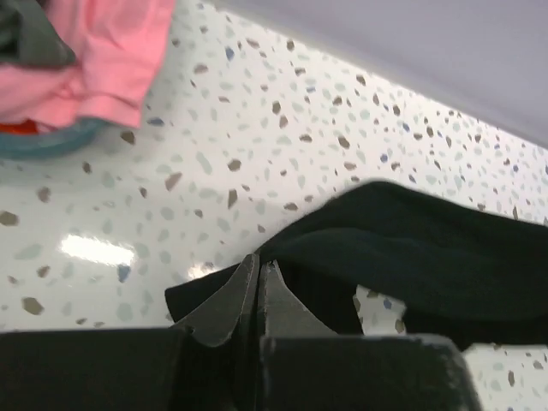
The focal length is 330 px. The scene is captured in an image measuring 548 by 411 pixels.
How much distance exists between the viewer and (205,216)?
400mm

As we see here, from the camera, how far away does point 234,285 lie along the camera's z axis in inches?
4.16

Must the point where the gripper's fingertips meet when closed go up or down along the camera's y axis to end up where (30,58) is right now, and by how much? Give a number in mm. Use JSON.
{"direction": "up", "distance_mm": 153}

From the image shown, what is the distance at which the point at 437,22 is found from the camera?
1.602 ft

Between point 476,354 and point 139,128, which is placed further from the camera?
point 476,354

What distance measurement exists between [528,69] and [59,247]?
0.715m

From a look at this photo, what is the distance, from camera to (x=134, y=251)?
1.192 feet

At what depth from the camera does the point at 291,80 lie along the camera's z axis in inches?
19.57

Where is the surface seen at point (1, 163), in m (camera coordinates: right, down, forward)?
(-0.290, -0.046, 0.344)

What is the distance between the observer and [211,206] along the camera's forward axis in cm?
40.5

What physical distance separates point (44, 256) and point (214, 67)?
31.2 centimetres

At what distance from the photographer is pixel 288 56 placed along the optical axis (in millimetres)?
509

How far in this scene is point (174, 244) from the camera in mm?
379

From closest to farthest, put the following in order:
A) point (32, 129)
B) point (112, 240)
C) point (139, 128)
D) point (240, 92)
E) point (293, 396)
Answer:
point (293, 396) < point (32, 129) < point (112, 240) < point (139, 128) < point (240, 92)

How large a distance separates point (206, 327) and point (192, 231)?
0.327 m

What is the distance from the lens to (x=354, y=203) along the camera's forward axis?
459 mm

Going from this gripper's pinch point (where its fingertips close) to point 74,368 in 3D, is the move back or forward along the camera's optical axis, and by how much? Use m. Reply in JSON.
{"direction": "back", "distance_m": 0.117}

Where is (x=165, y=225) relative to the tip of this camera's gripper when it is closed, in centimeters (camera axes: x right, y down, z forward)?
(-12.2, -0.5, 23.3)

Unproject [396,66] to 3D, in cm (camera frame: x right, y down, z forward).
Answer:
(20.1, -24.5, 57.2)

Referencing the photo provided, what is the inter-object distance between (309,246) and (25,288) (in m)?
0.294

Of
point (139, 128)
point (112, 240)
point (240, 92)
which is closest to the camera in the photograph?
point (112, 240)

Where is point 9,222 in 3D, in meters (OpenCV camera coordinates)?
(-0.272, 0.014, 0.332)

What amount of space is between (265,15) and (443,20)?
0.266 m

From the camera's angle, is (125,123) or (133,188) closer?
(125,123)

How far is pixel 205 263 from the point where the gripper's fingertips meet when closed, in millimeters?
252

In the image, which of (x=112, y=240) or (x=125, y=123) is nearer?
(x=125, y=123)

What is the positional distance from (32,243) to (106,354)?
38.2 cm
